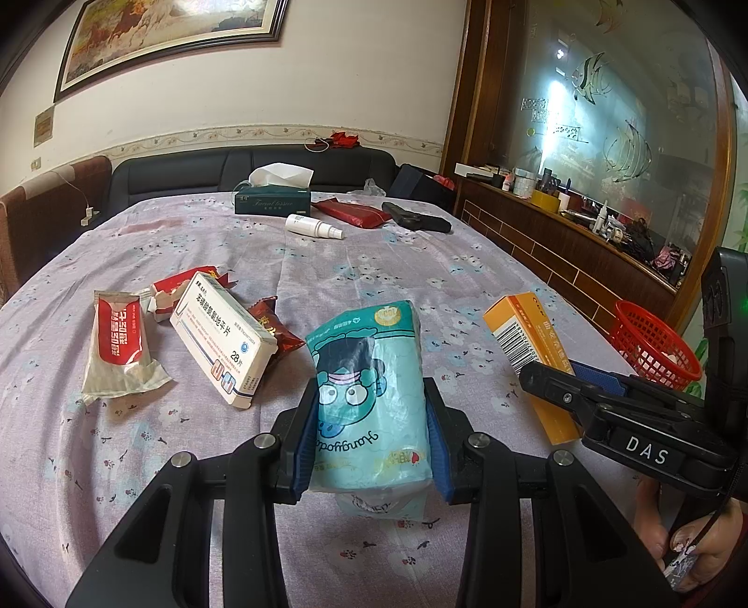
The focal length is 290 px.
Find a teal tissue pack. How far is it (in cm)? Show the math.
Pixel: (370, 398)
Edge pixels: (317, 411), (426, 410)
Apparent span = √((426 − 317)² + (411 − 410)²) = 109 px
Actual span ≈ 4.0 cm
Distance = focal length × actual span ÷ apparent span = 290 × 4.0 ÷ 109 = 10.6 cm
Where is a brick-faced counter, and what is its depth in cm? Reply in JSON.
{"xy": [585, 262], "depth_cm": 65.8}
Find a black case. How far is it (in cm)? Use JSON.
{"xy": [416, 218], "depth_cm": 55.4}
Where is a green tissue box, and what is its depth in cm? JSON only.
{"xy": [274, 199], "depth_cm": 47.1}
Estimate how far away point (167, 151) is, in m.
1.261
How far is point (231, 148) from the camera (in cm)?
130.6
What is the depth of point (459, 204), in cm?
136.9
